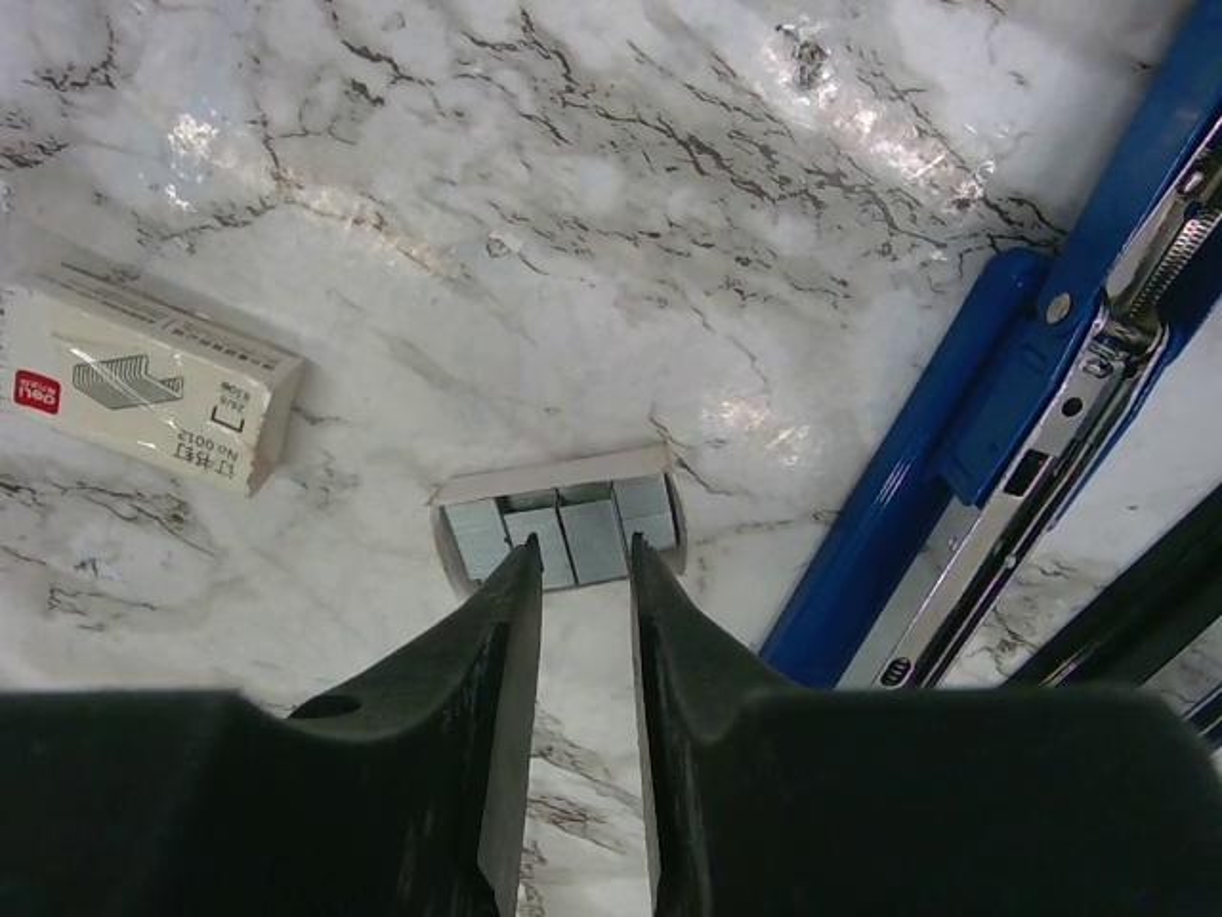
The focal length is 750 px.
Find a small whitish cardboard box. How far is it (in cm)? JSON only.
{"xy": [138, 377], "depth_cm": 15.3}
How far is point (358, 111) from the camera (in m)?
0.14
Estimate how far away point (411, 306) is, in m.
0.16
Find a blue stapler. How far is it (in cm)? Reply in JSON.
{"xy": [1058, 344], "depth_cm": 13.8}
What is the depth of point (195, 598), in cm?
20.1
